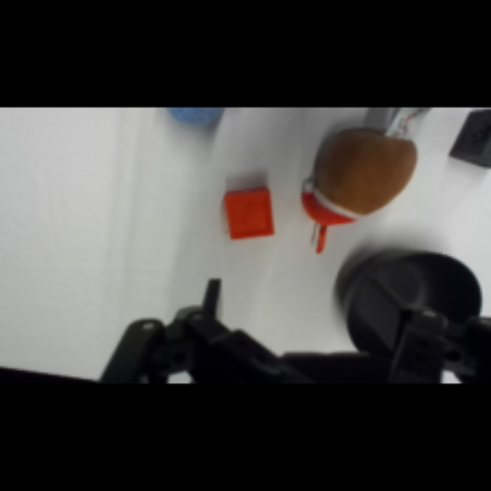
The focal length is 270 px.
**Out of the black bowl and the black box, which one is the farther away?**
black bowl

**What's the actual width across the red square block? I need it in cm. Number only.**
5

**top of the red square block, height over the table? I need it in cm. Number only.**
5

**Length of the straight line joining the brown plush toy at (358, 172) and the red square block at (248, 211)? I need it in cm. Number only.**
13

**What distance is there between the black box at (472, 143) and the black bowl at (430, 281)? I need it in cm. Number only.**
19

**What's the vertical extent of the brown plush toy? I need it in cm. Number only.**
8

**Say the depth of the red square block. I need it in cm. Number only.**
32

